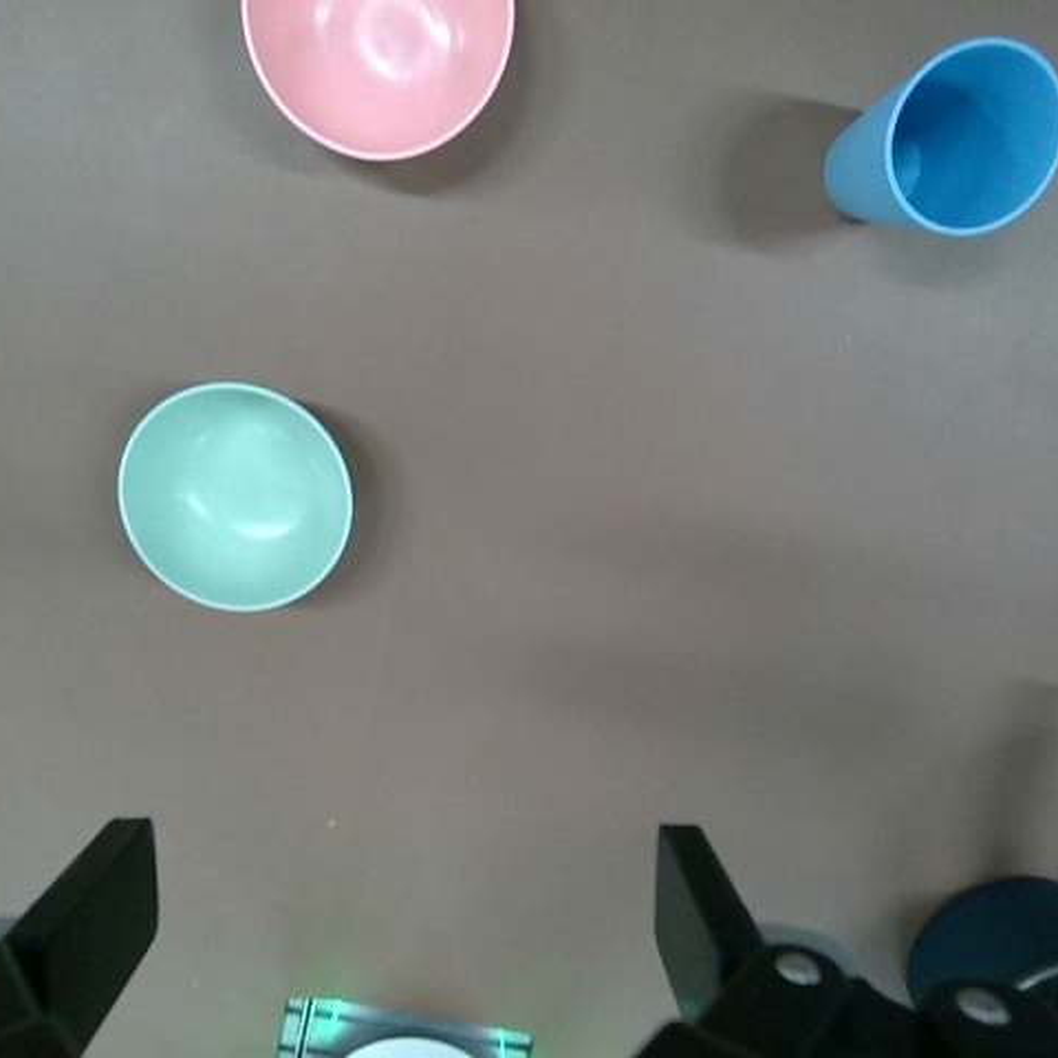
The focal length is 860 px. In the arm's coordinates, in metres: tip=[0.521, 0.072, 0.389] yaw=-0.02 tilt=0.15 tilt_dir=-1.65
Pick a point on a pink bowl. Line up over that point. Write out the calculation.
Pink bowl: at (380, 78)
Spot straight below the gripper: (452, 466)
Offset right in the image: about -0.035 m
Offset up in the image: about 0.219 m
Image right, in the arm's axes = (cos(yaw), sin(yaw)) = (cos(-0.02), sin(-0.02)) = (1.000, -0.020)
Image up, in the arm's axes = (-sin(yaw), cos(yaw)) = (0.020, 1.000)
Move = offset right * image right + offset up * image up = -0.035 * (1.000, -0.020) + 0.219 * (0.020, 1.000) = (-0.031, 0.220) m
New position = tip + move = (0.521, 0.072) + (-0.031, 0.220) = (0.490, 0.292) m
Length of the move = sqrt((-0.031)^2 + 0.220^2) = 0.222 m
Lined up before the move (within 0.02 m)? 0.222 >= 0.02, so no
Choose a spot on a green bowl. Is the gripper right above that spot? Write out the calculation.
Green bowl: at (232, 479)
Spot straight below the gripper: (452, 466)
Offset right in the image: about -0.138 m
Offset up in the image: about -0.006 m
Image right, in the arm's axes = (cos(yaw), sin(yaw)) = (cos(-0.02), sin(-0.02)) = (1.000, -0.020)
Image up, in the arm's axes = (-sin(yaw), cos(yaw)) = (0.020, 1.000)
Move = offset right * image right + offset up * image up = -0.138 * (1.000, -0.020) + (-0.006) * (0.020, 1.000) = (-0.138, -0.003) m
New position = tip + move = (0.521, 0.072) + (-0.138, -0.003) = (0.383, 0.069) m
Length of the move = sqrt((-0.138)^2 + (-0.003)^2) = 0.138 m
Lined up (within 0.02 m)? 0.138 >= 0.02, so no
